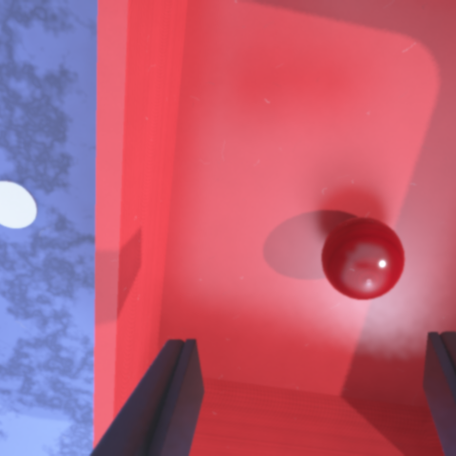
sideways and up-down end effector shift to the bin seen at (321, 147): right 0.3 inches, up 0.5 inches
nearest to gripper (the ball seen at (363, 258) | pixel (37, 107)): the ball seen at (363, 258)
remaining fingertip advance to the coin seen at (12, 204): 5.2 inches
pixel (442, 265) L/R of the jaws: right
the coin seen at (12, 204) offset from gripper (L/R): left 5.7 inches
